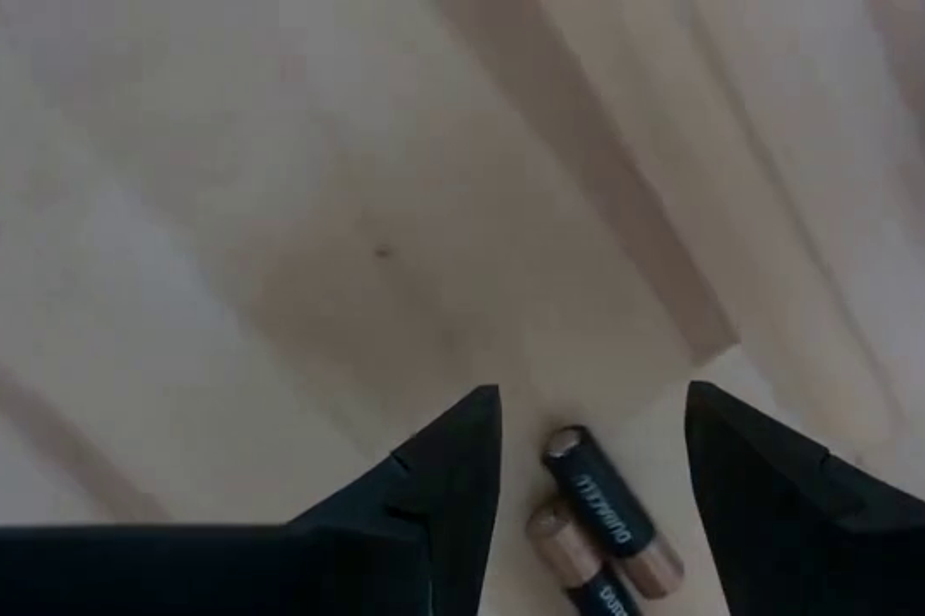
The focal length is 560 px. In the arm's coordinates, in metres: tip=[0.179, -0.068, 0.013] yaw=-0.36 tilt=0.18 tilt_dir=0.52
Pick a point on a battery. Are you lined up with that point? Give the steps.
Battery: pixel (603, 503)
Spot straight below the gripper: (565, 367)
Error right in the picture ≈ 0.009 m
Error up in the picture ≈ -0.032 m
Picture right, in the arm's axes = (cos(yaw), sin(yaw)) = (cos(-0.36), sin(-0.36)) = (0.936, -0.352)
Picture up, in the arm's axes = (-sin(yaw), cos(yaw)) = (0.352, 0.936)
Move = error right × picture right + error up × picture up = 0.009 × (0.936, -0.352) + (-0.032) × (0.352, 0.936) = (-0.003, -0.033) m
Target = tip + move = (0.179, -0.068) + (-0.003, -0.033) = (0.176, -0.101) m
Length of the move = √((-0.003)² + (-0.033)²) = 0.033 m
Lined up (within 0.02 m)? 0.033 ≥ 0.02, so no
